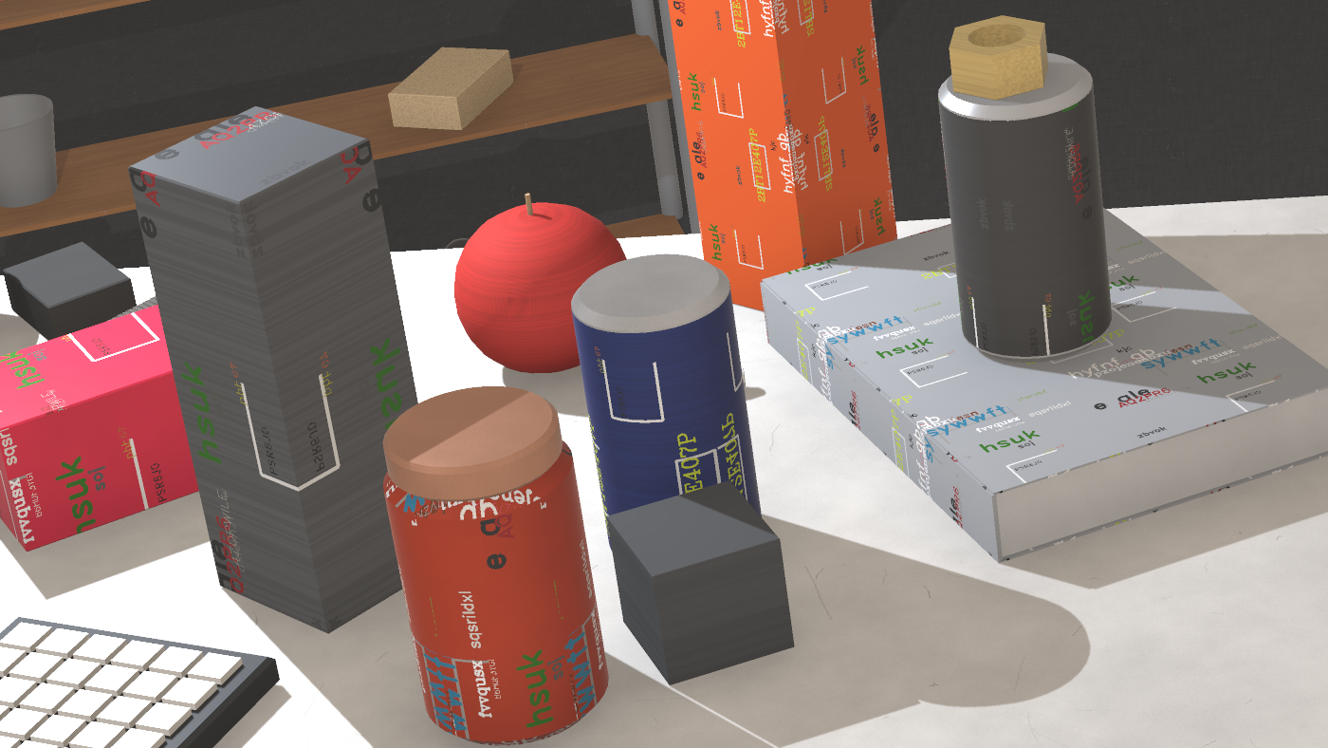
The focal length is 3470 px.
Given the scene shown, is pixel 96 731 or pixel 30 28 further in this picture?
pixel 30 28

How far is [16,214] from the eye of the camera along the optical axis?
9.904 ft

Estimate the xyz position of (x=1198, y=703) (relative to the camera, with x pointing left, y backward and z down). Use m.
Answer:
(-0.203, -1.320, 0.125)

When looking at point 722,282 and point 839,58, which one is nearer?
point 722,282

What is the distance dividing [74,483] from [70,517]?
0.054 feet

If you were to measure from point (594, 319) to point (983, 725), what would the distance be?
23.2 centimetres

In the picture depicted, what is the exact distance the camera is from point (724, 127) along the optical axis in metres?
1.628

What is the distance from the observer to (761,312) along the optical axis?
166.5 cm

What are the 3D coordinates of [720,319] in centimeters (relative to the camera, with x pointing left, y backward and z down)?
(-2.3, -141.3, -2.2)

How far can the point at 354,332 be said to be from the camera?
1.420 meters

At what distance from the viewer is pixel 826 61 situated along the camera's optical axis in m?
1.611

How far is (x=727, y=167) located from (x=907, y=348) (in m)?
0.153

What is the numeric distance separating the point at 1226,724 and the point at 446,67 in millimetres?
1886

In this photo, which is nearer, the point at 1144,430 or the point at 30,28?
the point at 1144,430

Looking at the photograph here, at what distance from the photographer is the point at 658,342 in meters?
1.400

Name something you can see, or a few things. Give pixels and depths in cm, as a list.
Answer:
- nut (999, 57): 145.5 cm
- box (67, 290): 173.5 cm

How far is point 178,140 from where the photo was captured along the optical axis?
10.238ft

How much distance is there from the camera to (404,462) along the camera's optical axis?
1.309 metres
